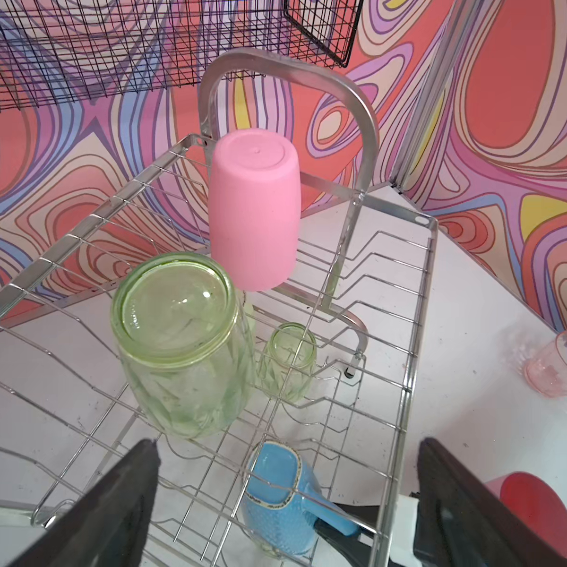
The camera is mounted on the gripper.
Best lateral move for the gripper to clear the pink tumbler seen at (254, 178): right.
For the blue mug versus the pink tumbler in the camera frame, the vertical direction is down.
